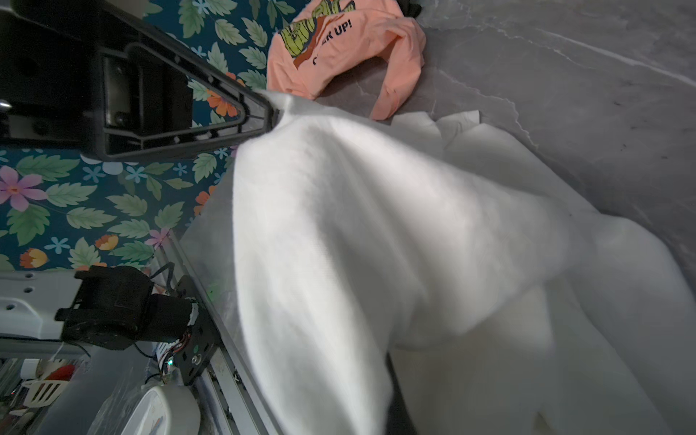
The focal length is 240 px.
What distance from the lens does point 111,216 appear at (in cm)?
54.0

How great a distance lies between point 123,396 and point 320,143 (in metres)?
0.589

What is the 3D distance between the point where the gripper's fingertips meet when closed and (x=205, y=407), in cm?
35.2

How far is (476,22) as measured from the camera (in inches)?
14.46

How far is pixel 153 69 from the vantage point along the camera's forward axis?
0.117 meters

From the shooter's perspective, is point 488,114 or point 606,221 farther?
point 488,114

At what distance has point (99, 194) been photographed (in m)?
0.517

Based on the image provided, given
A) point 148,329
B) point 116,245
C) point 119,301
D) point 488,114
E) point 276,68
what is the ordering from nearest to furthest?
point 488,114
point 119,301
point 148,329
point 276,68
point 116,245

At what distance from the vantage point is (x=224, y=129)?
11.8cm

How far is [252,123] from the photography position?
0.381 ft

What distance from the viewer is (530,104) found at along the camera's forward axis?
267 millimetres

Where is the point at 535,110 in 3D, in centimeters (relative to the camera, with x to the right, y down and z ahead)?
(18.5, -10.0, 26.1)

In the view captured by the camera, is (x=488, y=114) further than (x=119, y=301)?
No

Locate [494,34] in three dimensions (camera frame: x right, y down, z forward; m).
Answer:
(0.182, -0.229, 0.338)

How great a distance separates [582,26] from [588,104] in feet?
0.361

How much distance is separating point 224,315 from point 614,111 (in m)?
0.532

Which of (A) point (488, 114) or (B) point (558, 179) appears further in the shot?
(A) point (488, 114)

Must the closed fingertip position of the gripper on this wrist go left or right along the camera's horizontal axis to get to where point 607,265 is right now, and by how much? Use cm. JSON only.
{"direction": "right", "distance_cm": 17.2}

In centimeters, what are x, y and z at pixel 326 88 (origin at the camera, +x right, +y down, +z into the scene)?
(-7.7, -24.4, 51.7)

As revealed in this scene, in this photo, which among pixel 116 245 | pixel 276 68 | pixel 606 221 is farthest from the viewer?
pixel 116 245

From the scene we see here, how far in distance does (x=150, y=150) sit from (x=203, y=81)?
39 mm

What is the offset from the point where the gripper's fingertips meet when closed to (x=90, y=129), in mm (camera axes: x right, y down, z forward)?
(-120, -84, 13)

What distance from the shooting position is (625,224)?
17.5 cm

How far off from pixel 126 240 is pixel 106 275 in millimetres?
336

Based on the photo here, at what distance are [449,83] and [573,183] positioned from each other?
20.5 cm

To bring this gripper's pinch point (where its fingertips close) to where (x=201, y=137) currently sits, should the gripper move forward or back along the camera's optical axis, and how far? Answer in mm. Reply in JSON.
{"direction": "forward", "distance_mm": 25}

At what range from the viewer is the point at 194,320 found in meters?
0.388
